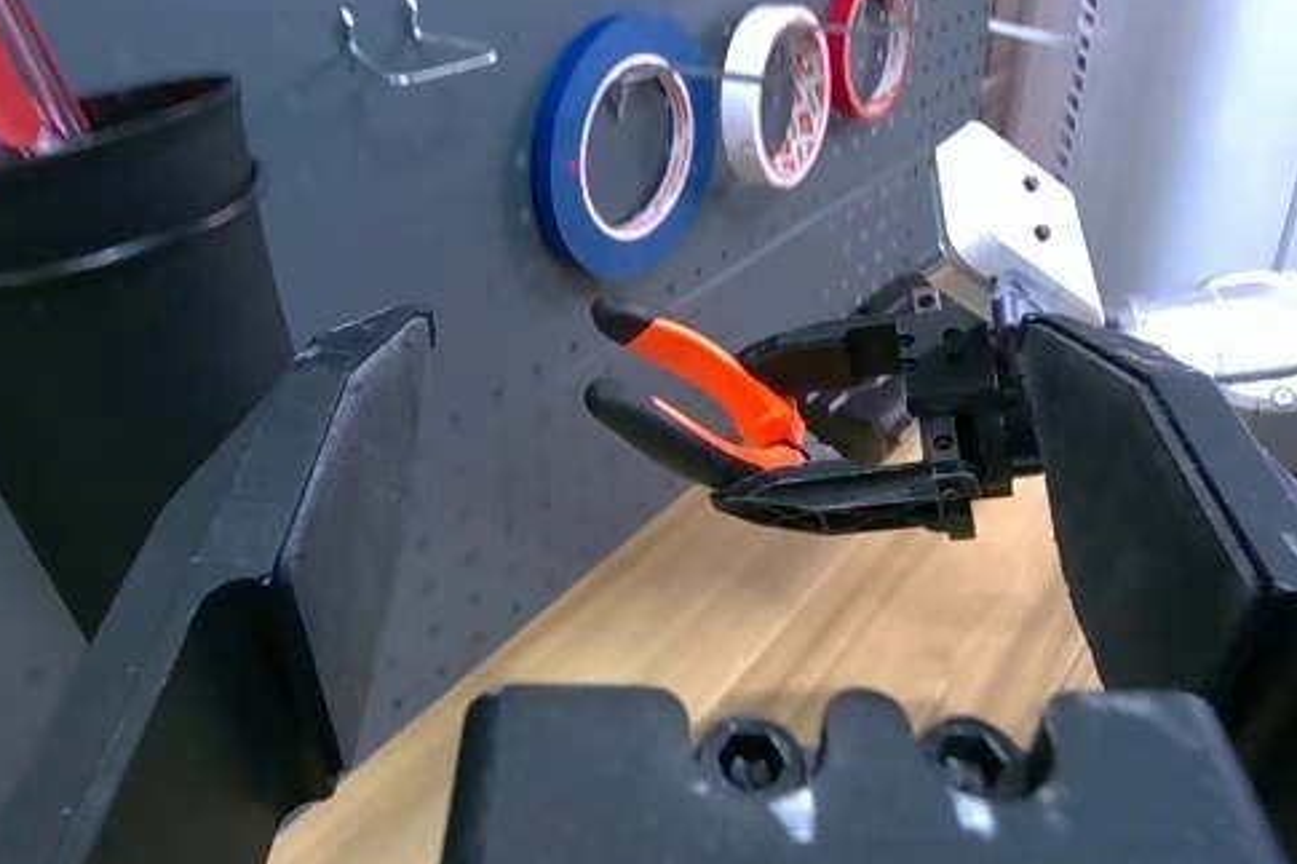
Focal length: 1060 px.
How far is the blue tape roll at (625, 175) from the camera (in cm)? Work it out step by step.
True size ≈ 11.3 cm
Endpoints: (625, 14), (625, 276)
Size in the image = 276 - 14 = 262 px
Distance = focal length * true size / size in the image = 1060 * 11.3 / 262 = 45.7 cm
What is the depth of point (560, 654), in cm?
49.2
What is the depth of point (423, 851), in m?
0.404
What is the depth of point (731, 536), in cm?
56.2
